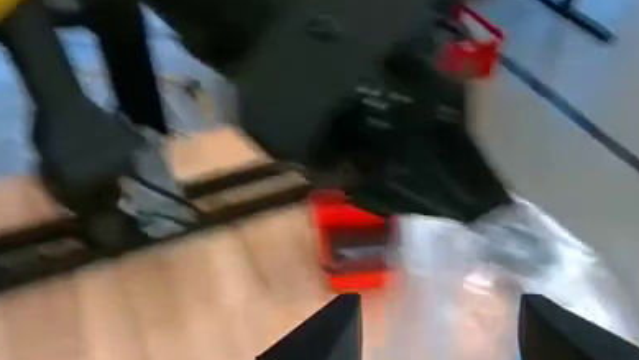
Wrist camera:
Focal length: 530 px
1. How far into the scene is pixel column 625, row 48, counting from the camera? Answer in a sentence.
Pixel column 625, row 48 sits 294.7 cm from the camera.
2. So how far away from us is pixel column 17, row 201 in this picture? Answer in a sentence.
From where the picture was taken, pixel column 17, row 201 is about 67.3 cm away.
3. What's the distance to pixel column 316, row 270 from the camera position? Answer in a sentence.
In camera coordinates, pixel column 316, row 270 has a depth of 59.3 cm.
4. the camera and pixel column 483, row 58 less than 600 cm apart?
yes
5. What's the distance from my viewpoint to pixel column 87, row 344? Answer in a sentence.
From the lens, pixel column 87, row 344 is about 52.6 cm away.
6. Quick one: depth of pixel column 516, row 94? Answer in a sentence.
The camera sees pixel column 516, row 94 at a depth of 253.4 cm.
